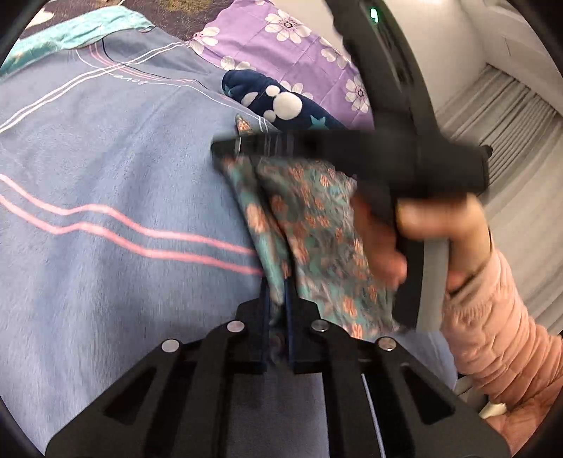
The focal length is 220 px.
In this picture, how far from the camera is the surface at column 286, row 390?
around 9.7cm
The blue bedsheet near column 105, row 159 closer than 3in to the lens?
no
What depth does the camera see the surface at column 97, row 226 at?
around 8.9cm
